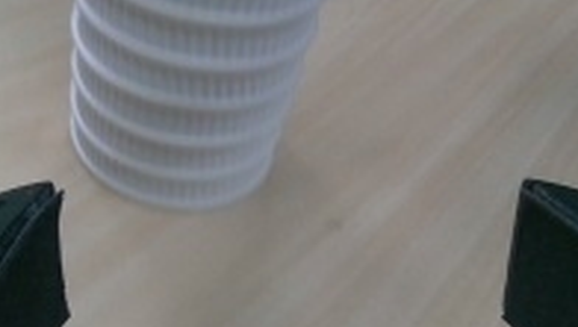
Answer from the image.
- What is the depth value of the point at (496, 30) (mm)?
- 380 mm
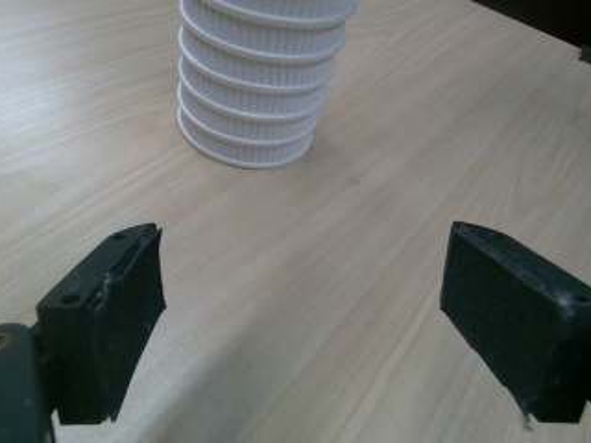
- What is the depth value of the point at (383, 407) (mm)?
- 147 mm
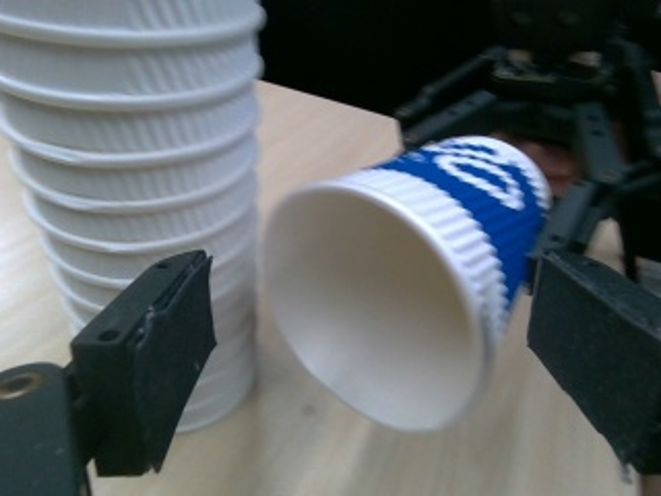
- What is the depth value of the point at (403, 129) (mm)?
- 219 mm
